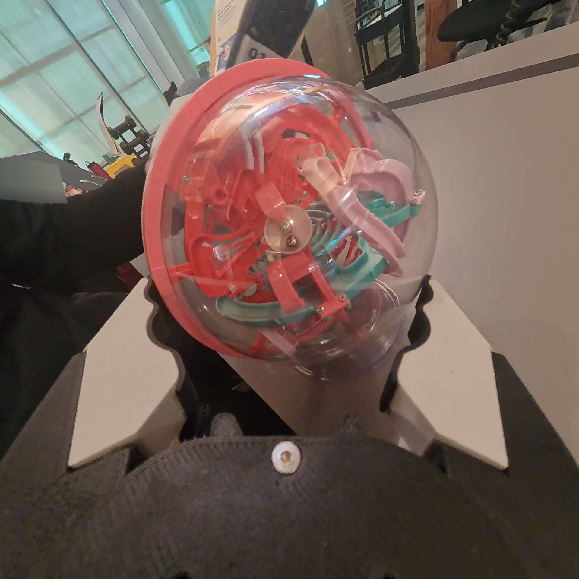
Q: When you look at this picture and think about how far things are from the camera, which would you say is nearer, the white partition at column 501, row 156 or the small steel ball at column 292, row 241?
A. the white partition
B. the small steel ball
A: B
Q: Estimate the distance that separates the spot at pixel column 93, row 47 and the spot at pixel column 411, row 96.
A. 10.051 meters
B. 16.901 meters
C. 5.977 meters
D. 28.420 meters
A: C
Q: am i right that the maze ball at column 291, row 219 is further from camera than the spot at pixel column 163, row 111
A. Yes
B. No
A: B
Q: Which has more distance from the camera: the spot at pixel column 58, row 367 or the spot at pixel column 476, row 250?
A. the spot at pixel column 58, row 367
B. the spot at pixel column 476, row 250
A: A
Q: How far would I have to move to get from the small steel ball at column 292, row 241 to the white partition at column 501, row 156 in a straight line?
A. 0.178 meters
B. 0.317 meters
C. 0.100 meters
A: B
